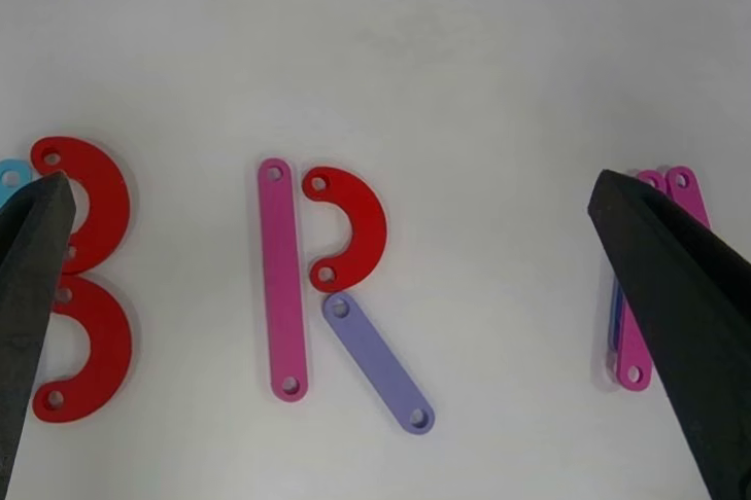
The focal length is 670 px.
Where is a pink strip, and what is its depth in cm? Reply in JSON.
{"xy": [285, 327], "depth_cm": 34.7}
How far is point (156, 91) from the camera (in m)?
0.366
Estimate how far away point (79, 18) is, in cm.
36.8
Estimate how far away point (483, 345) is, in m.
0.368
